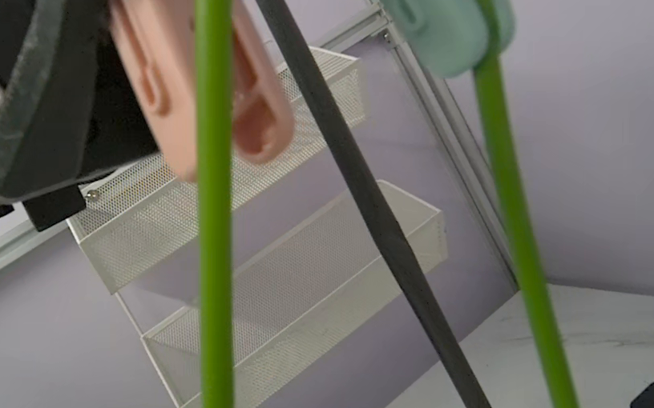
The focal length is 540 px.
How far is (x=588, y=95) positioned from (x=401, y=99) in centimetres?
22.4

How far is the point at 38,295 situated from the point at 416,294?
41.9 cm

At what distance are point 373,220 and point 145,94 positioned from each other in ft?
1.008

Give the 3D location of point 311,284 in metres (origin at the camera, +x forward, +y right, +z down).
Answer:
(0.655, -0.024, 0.090)

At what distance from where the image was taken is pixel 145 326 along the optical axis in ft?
1.992

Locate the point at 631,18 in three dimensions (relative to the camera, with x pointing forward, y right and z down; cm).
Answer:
(54.0, 25.9, -15.2)

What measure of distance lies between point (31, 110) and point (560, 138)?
2.140 ft

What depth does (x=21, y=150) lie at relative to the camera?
0.101 meters

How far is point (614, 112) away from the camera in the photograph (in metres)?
0.602

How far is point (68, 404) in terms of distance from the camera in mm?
569

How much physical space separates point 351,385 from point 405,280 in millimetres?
373

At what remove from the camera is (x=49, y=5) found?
0.264 feet

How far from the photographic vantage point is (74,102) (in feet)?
0.321

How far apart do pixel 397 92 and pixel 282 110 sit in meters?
0.692

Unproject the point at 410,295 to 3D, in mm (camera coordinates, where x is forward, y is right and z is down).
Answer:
(391, 53, 59)

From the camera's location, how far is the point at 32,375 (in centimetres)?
55.3

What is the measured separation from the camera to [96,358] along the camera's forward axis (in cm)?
58.4

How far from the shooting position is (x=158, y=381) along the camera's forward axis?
61.4 cm
